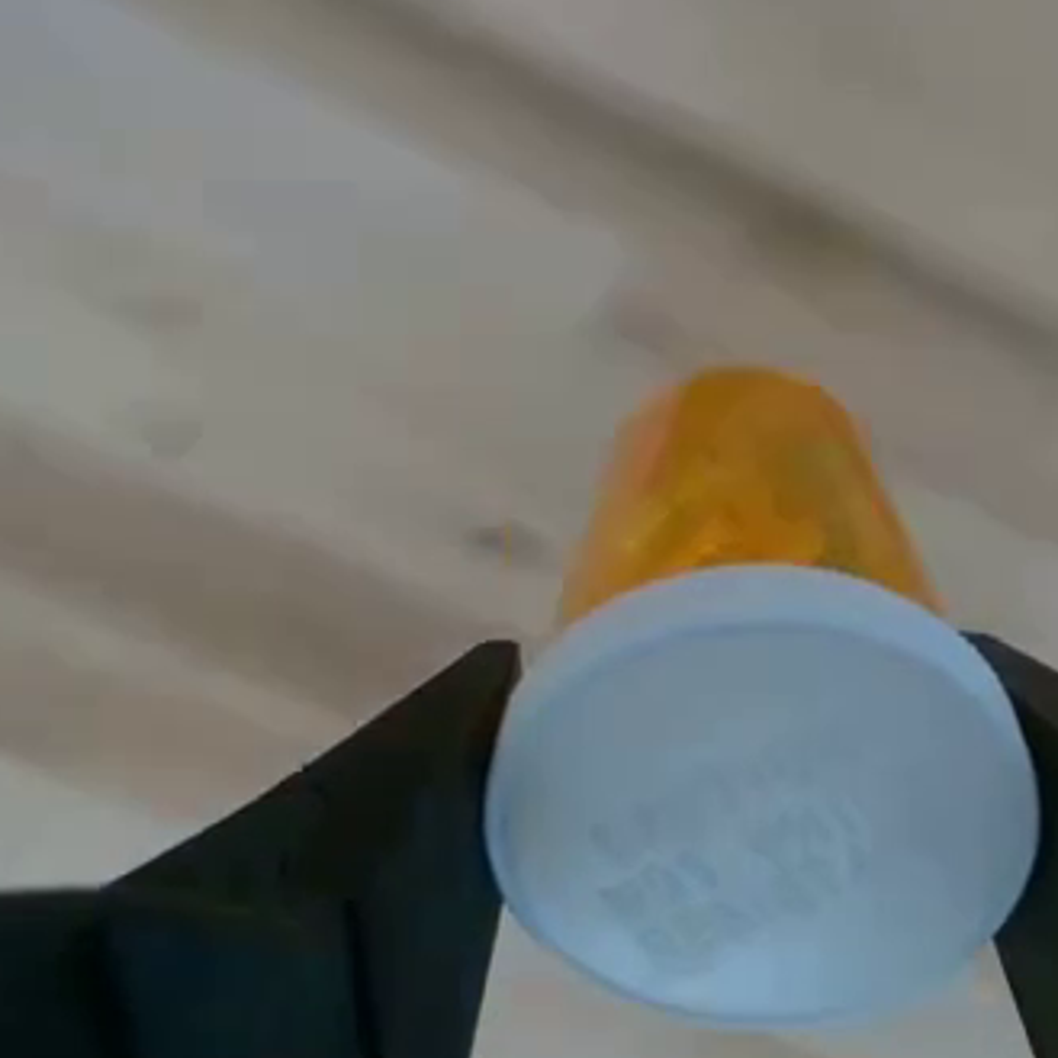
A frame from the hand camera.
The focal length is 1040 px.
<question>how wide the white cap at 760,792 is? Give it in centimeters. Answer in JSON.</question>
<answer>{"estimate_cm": 4.3}</answer>
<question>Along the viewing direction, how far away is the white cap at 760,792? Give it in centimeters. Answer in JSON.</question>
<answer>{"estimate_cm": 8.2}</answer>
